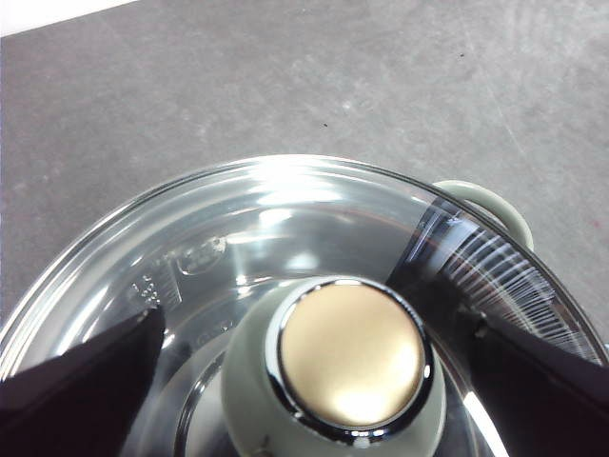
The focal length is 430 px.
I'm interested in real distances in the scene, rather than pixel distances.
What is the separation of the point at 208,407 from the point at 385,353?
0.558 ft

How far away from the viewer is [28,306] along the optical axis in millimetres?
168

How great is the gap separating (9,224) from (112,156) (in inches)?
3.77

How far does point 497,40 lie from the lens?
0.555m

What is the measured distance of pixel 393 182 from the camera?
0.226m

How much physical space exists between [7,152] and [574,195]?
1.705 feet

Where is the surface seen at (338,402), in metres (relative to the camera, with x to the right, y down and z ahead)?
(0.007, 0.044, 0.109)

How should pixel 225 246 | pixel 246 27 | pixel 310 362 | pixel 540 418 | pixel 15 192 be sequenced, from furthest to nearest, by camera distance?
pixel 246 27
pixel 15 192
pixel 225 246
pixel 310 362
pixel 540 418

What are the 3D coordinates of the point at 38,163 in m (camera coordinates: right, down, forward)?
(-0.234, -0.056, 0.371)

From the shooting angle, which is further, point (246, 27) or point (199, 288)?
point (246, 27)

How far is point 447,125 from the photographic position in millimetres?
455

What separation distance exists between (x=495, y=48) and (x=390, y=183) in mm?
422

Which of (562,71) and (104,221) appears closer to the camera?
(104,221)

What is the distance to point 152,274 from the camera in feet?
0.650

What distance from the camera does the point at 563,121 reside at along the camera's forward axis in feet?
1.570

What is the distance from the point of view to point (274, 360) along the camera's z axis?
4.50 inches

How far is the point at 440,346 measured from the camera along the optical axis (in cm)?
25.3

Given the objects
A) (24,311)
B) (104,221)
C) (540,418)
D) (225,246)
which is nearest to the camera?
(540,418)

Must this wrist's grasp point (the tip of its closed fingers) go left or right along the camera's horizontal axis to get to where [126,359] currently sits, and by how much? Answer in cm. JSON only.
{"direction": "left", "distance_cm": 4.5}

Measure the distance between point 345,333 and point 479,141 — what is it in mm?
385

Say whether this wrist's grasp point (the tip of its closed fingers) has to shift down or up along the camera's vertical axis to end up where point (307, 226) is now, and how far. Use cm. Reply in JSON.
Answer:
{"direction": "up", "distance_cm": 2.8}

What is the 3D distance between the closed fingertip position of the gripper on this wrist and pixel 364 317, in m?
0.018

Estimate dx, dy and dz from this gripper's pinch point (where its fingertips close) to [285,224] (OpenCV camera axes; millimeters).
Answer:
(-13, -29, 93)

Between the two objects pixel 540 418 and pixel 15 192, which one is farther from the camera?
pixel 15 192

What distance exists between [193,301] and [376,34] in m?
0.438

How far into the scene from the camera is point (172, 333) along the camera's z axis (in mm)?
224

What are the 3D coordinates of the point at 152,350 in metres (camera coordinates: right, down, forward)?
(-0.044, 0.034, 0.120)
